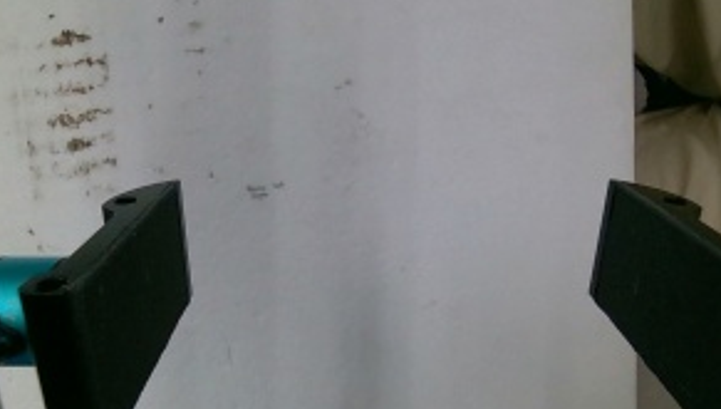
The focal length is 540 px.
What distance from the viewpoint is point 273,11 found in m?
0.222

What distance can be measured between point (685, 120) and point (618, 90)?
22.1 cm

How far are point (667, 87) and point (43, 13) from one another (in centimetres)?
42.8

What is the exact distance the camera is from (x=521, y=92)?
0.226 metres

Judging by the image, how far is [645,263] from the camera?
9.4 cm

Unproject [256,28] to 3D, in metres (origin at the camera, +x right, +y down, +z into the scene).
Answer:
(-0.044, -0.073, 0.223)

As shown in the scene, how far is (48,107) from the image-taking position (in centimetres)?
22.6

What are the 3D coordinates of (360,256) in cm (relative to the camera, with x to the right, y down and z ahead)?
(0.0, 2.2, 23.3)

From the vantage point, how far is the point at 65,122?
0.226 m

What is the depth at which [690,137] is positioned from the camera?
388 millimetres

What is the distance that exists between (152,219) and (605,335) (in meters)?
0.212

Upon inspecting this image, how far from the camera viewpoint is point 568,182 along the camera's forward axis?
0.230m

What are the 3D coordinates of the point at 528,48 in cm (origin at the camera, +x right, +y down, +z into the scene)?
(7.0, -6.5, 22.4)

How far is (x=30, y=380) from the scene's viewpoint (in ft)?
0.781

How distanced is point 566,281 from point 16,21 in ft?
0.854

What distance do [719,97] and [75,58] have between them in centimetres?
42.4

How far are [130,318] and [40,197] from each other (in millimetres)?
182

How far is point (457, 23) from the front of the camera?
0.223 metres
